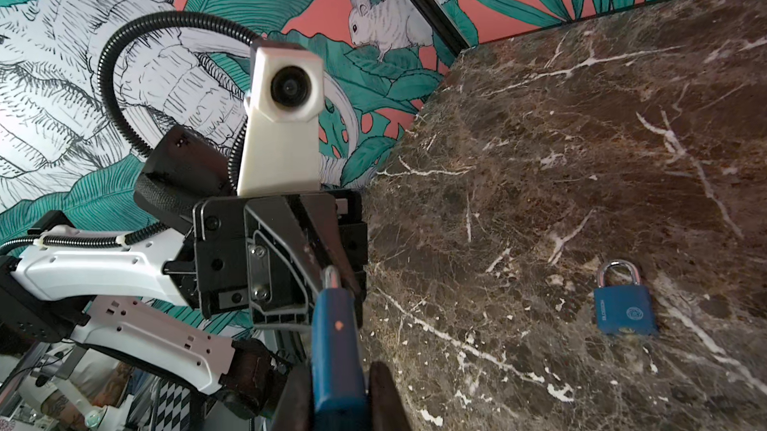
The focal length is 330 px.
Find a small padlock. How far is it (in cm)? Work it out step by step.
Location: (622, 301)
Edge pixels: (618, 259), (628, 333)
Size in pixels = sqrt((628 - 618)^2 + (333 - 259)^2) = 75 px
True size ≈ 6.3 cm
Distance = focal length * true size / size in pixels = 330 * 6.3 / 75 = 27.7 cm
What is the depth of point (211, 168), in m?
0.245
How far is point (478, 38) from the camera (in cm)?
77.3
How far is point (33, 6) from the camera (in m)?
0.570
